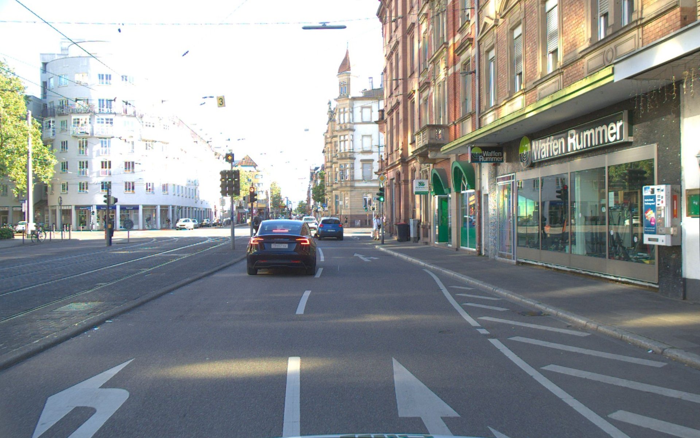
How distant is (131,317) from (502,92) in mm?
14793

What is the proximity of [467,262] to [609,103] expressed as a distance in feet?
25.2

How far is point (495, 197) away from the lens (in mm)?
19902

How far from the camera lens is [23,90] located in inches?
3041

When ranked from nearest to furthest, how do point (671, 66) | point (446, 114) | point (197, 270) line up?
point (671, 66) < point (197, 270) < point (446, 114)

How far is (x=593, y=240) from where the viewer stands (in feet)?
47.5

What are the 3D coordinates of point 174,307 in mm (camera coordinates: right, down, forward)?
(-3097, 1491, 10049)

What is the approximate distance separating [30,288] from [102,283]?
4.74 ft

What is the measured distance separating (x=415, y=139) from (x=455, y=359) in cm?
2842

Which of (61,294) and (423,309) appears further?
(61,294)

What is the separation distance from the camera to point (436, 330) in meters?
8.16

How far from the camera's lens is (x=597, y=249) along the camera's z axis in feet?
47.7

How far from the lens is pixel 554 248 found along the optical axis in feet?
52.6

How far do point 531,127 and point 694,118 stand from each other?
566 centimetres

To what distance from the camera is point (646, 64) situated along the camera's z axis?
30.5 ft

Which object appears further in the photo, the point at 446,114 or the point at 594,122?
the point at 446,114

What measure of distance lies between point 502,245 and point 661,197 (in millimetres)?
9288

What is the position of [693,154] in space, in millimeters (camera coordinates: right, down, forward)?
(5821, -1004, 10135)

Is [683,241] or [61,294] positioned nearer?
[683,241]

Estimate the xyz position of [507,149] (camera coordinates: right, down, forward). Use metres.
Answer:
(4.83, -2.01, 18.71)

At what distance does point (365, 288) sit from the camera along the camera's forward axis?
1302cm

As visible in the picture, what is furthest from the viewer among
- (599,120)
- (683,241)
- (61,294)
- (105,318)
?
(599,120)

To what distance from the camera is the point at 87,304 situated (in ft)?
32.7
